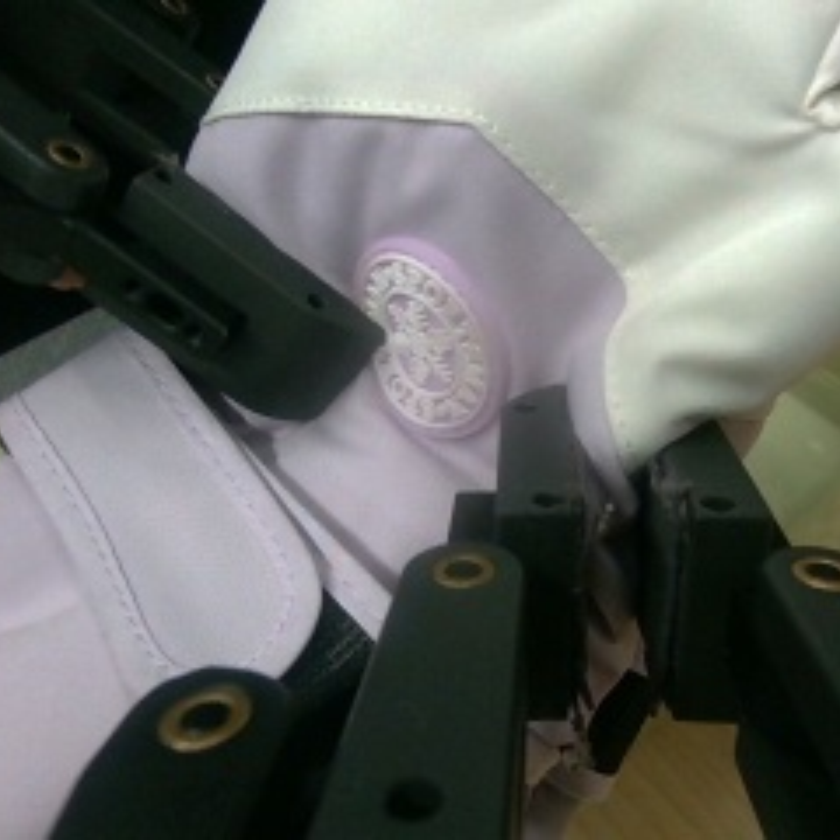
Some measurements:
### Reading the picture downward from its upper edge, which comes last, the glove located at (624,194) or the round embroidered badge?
the round embroidered badge

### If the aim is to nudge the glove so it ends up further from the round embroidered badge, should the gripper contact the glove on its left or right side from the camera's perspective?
left

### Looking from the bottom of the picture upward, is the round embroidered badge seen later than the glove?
no

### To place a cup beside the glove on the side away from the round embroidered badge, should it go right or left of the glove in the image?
right

